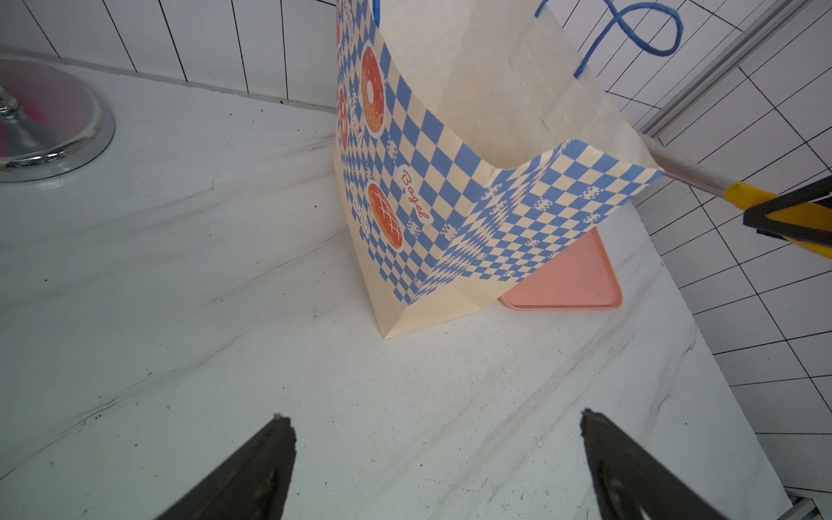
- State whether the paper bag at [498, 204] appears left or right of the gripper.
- Right
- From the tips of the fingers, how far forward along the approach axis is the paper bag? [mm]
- 88 millimetres
